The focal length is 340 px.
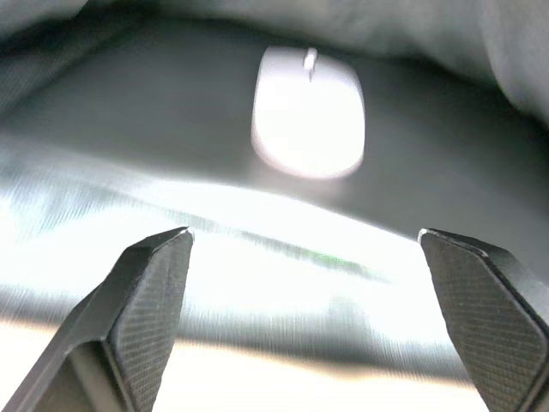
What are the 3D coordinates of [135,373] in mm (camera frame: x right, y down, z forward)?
(-27, 33, 65)

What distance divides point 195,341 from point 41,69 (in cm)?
17.7

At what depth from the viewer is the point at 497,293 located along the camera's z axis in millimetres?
68

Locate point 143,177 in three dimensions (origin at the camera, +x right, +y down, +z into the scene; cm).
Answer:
(-6.4, -1.3, 16.5)

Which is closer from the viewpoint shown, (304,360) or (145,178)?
(304,360)

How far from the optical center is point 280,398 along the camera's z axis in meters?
0.113

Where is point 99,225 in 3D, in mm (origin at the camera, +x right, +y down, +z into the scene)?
(-77, 9, 147)

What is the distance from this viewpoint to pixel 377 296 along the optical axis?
14.6cm

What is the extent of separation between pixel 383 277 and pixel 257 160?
0.288ft

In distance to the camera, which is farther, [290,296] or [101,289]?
[290,296]

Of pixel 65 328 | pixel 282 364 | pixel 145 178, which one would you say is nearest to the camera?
pixel 65 328

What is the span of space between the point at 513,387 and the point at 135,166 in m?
0.158

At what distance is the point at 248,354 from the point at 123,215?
3.21 inches

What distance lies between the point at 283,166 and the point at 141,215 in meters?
0.078

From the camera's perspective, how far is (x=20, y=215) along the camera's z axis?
14.5cm

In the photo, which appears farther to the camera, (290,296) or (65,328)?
(290,296)

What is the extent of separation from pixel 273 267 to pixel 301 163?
6.5 cm

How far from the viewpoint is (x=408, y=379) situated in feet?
0.402

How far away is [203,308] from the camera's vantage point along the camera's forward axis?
131mm

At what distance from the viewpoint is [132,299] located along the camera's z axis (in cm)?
6.5

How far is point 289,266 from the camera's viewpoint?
14.9 cm

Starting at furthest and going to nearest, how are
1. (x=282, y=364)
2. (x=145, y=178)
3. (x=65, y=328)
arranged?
(x=145, y=178)
(x=282, y=364)
(x=65, y=328)

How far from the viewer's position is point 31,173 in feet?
0.504
